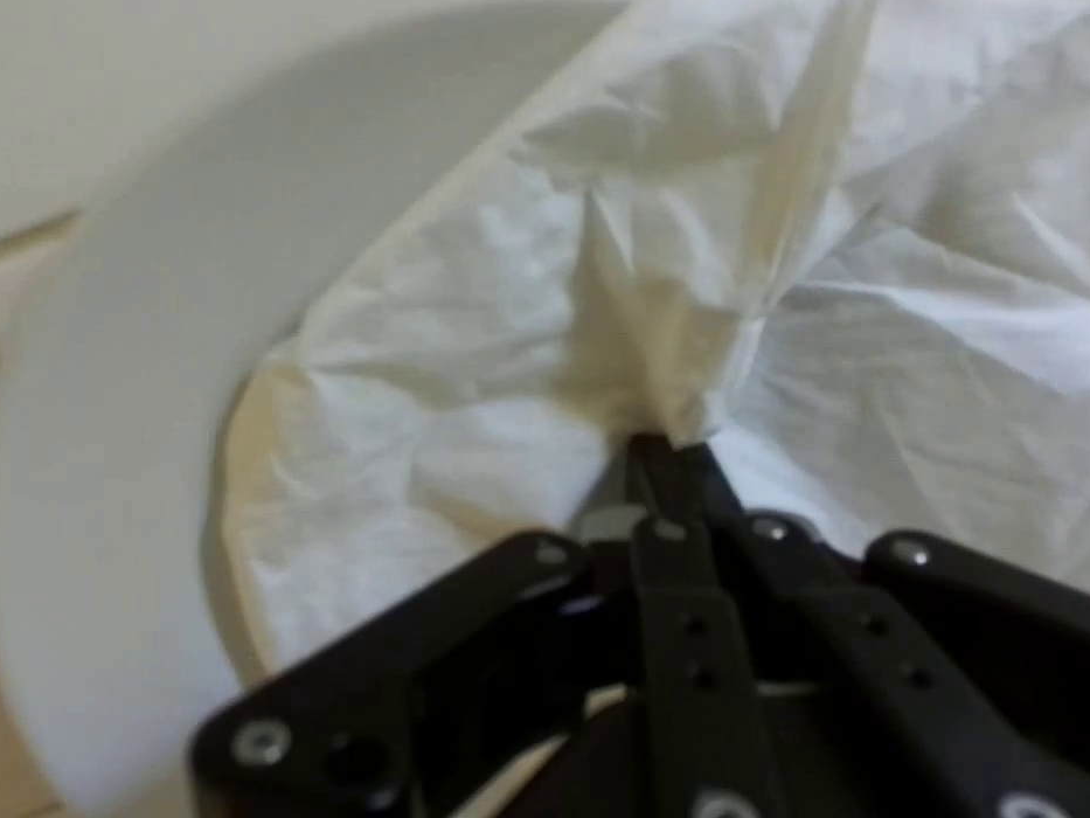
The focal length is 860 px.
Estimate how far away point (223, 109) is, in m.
0.149
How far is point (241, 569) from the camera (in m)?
0.168
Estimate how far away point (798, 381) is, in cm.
17.4
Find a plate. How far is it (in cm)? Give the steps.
Position in the image: (206, 252)
Opposite edges: (19, 725), (393, 24)
Apparent size = √((393 - 19)² + (725 - 24)²) = 795 px
Actual size ≈ 14.9 cm
Distance from the camera = focal length · actual size / apparent size = 860 · 14.9 / 795 = 16.1 cm
